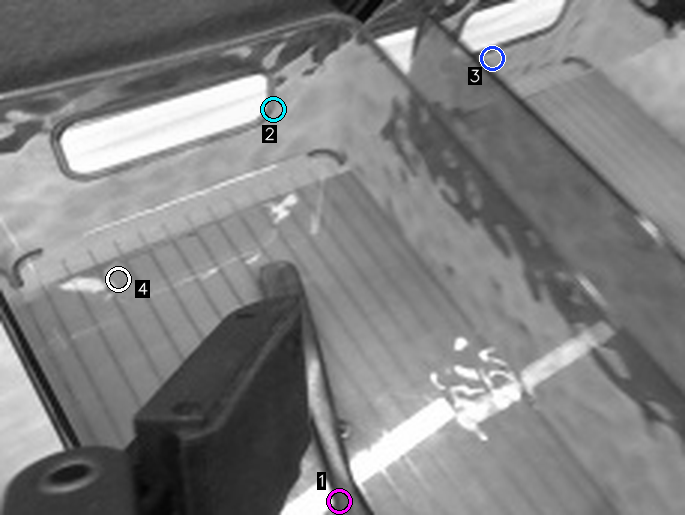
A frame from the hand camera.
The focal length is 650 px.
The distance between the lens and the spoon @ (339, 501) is 0.222 meters.
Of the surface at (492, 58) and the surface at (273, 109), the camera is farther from the surface at (492, 58).
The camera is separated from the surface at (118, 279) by 0.275 meters.
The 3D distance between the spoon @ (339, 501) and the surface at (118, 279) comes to 0.126 meters.
